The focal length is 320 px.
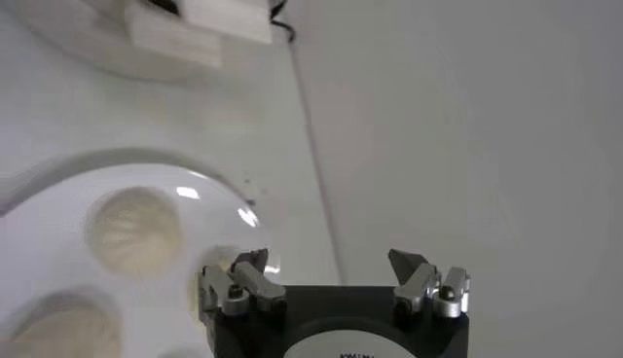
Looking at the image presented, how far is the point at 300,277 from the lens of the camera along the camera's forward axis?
46.4 cm

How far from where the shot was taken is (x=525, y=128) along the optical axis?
0.358m

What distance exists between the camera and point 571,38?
31.9cm

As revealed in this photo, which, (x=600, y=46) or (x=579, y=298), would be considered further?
(x=579, y=298)

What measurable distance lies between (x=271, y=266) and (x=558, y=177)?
1.158 feet

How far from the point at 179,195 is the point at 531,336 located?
1.467ft

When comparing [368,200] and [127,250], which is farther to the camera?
[368,200]

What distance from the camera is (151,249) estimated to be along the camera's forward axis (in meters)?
0.337

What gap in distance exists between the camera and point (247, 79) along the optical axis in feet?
1.569

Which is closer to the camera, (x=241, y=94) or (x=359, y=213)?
(x=241, y=94)

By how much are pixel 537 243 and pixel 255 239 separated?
34.0cm

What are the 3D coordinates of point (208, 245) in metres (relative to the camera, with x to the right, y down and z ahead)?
(-0.127, 0.078, 0.380)

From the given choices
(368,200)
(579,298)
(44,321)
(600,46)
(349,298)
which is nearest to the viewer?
(349,298)

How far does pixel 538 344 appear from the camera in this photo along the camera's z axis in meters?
0.373

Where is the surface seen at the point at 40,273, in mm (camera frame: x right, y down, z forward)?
(-234, 80, 269)

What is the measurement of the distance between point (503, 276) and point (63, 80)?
54.2cm

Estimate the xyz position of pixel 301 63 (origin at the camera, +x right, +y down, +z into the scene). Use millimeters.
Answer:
(-25, -207, 566)

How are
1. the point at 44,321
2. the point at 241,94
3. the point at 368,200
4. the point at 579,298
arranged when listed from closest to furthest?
1. the point at 44,321
2. the point at 579,298
3. the point at 241,94
4. the point at 368,200

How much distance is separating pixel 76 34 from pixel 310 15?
0.359 meters

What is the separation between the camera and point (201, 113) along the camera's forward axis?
0.414 meters

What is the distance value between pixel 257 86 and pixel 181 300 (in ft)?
1.031

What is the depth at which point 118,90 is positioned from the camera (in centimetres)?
35.3

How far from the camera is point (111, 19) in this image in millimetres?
356
